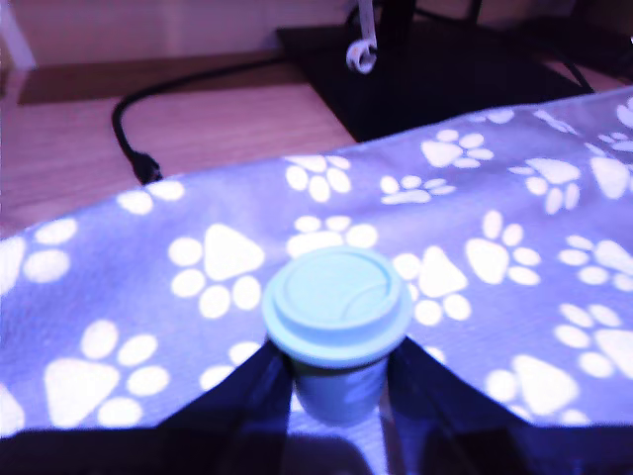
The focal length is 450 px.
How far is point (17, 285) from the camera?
12.5 centimetres

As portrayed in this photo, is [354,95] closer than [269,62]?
Yes

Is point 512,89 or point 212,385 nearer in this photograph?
point 212,385

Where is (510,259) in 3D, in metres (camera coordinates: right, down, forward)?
(0.077, 0.007, 0.179)

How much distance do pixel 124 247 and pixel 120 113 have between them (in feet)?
0.47

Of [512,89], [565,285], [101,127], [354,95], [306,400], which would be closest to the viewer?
[306,400]

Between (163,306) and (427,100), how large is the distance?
0.21 meters

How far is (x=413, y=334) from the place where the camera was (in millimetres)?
150

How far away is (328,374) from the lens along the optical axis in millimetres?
102

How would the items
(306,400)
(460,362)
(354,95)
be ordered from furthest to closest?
(354,95) > (460,362) > (306,400)

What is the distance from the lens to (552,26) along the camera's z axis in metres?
0.40

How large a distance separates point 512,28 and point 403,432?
1.341 feet

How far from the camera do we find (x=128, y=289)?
0.14 metres

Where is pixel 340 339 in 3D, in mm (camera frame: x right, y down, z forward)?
(5, 21, 96)

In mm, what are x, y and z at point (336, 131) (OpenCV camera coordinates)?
(10, -64, 258)

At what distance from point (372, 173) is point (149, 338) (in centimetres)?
11.2

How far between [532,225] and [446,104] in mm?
115

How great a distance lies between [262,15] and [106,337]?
0.923 ft

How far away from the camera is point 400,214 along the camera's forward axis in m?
0.17

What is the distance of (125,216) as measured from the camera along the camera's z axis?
14.5 cm

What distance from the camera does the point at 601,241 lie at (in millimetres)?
192

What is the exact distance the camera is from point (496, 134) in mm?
223

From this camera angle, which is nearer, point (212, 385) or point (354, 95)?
point (212, 385)
